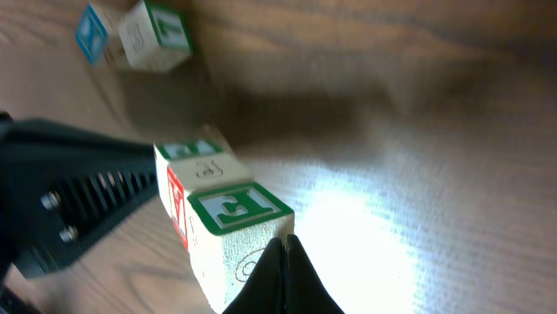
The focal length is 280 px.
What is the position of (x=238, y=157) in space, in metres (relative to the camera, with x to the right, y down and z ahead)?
(-0.025, 0.001, 0.188)

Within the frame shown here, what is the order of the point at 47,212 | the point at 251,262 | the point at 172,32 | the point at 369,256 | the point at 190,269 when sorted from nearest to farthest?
the point at 251,262 < the point at 47,212 < the point at 369,256 < the point at 172,32 < the point at 190,269

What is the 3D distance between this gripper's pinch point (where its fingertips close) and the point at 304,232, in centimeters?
8.2

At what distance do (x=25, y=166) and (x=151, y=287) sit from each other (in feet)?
0.619

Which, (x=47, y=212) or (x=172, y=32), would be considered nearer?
(x=47, y=212)

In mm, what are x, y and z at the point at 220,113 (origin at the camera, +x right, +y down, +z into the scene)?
(-37, -28, 188)

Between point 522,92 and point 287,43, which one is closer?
point 522,92

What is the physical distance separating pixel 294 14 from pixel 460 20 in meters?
0.079

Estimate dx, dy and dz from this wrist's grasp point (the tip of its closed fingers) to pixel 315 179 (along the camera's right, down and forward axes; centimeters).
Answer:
(2.3, -2.1, 6.9)

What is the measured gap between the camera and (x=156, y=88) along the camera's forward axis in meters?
0.213

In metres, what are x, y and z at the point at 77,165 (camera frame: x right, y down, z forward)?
(-0.092, 0.004, 0.129)

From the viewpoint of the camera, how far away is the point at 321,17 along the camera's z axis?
0.480ft

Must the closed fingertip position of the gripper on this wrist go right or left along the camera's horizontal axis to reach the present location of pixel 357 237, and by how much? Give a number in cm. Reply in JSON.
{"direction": "right", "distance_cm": 4.6}

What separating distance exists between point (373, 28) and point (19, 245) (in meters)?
0.192

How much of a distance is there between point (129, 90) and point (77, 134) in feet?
0.299

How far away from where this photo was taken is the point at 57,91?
28.1 cm

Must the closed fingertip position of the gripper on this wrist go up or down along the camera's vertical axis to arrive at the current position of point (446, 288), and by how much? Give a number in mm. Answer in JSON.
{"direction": "down", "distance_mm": 32}

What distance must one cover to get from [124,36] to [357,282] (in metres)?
0.205

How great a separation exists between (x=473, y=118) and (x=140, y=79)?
0.220 metres

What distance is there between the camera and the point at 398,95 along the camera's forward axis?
0.136 meters

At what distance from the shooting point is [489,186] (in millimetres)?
124

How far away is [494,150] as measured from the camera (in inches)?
4.78

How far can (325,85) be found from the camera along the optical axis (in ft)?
0.497

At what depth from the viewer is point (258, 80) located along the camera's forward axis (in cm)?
17.0

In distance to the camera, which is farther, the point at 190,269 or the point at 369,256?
the point at 190,269

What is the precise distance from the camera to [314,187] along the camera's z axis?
16.5 cm

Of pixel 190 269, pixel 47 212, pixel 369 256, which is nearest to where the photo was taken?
pixel 47 212
